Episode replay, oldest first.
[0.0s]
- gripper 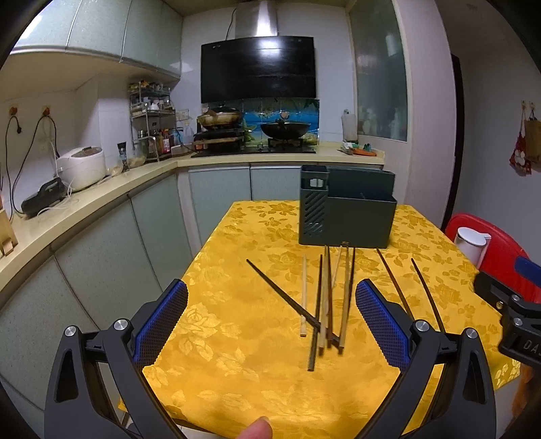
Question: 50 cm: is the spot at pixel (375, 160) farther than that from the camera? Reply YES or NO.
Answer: YES.

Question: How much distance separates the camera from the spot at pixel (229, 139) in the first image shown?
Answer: 113.0 cm.

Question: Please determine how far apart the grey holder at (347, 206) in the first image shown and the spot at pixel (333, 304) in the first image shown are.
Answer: 19.8 cm.

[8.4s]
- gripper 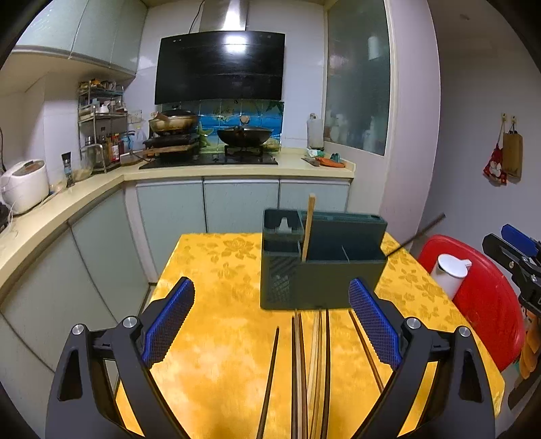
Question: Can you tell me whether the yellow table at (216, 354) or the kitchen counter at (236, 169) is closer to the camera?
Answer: The yellow table.

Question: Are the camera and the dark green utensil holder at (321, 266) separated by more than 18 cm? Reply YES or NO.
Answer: YES.

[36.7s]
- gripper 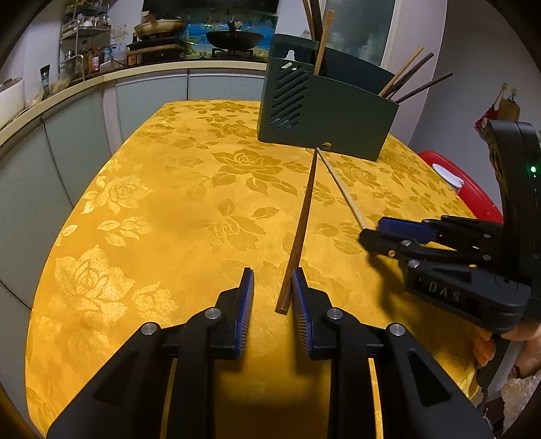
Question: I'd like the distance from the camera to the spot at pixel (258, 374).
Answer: 8.9 cm.

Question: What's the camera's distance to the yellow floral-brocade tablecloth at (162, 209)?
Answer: 16.2 cm.

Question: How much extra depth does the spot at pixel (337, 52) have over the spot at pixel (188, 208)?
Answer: 5.0 cm.

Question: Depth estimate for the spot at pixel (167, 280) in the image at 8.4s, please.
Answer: 39.4 cm.

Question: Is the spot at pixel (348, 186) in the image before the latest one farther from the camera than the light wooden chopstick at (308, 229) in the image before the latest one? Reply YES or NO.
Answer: YES.

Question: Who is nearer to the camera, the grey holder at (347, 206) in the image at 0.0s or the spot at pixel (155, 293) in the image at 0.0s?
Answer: The grey holder at (347, 206) in the image at 0.0s.

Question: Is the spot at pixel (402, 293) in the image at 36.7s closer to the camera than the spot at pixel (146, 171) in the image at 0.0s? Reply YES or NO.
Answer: YES.

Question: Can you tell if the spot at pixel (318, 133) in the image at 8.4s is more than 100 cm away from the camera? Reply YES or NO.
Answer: YES.

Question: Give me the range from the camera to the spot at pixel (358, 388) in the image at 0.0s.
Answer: 16.5 cm.

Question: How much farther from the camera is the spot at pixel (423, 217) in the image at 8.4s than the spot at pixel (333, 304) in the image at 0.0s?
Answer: 159.9 cm.

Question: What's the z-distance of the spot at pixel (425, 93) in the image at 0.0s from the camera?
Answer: 60.2 cm.

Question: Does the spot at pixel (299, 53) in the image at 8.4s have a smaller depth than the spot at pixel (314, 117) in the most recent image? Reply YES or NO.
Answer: NO.

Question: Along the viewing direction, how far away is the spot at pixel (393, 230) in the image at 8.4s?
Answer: 87.3 cm.

